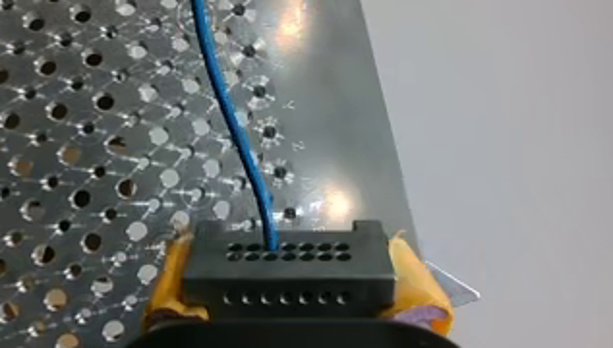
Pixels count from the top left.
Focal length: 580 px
1. Checking: how far is the spot at pixel (66, 269) from my camera right now?
0.249 m.
2. The spot at pixel (424, 35) or the spot at pixel (41, 87): which one is nearer the camera?
The spot at pixel (41, 87).
3. I'm trying to figure out if the spot at pixel (186, 64) or the spot at pixel (592, 196) is closer to the camera. Which?
The spot at pixel (186, 64).
4. How far back from the lens is the spot at pixel (594, 157)?
0.342 m.
